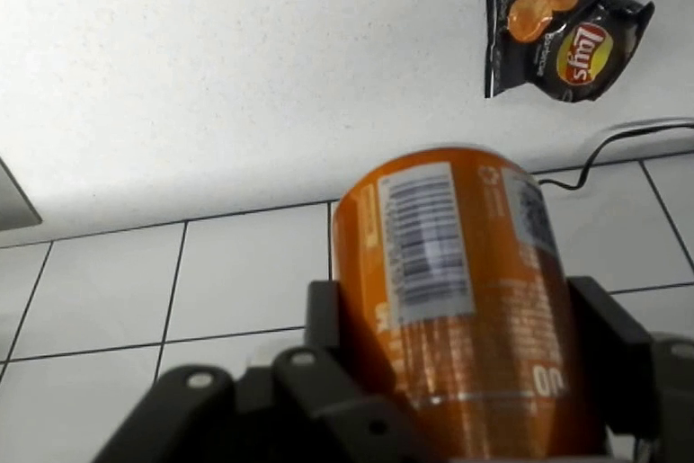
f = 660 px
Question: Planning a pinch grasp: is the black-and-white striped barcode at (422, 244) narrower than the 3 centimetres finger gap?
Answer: Yes.

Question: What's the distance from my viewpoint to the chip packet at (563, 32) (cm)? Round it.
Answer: 66

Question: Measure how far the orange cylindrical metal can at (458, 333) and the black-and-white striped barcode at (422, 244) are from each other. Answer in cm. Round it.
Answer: 2

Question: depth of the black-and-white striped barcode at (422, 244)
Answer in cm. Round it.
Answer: 14

